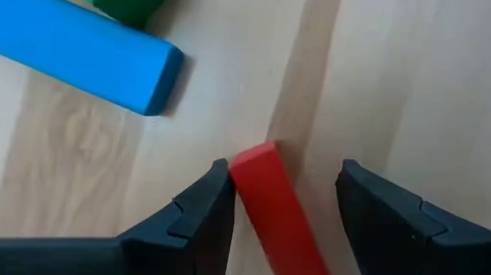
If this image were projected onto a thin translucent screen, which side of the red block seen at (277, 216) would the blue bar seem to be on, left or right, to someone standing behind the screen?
Right.

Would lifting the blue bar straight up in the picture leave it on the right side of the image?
No.

